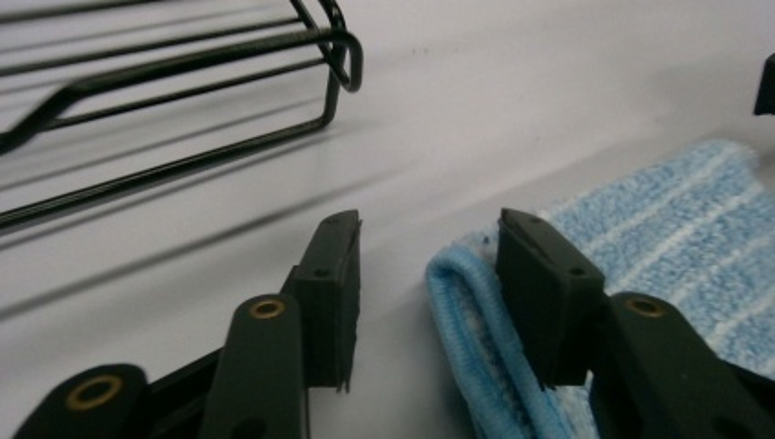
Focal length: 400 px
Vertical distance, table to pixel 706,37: 0 centimetres
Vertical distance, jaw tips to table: 2 centimetres
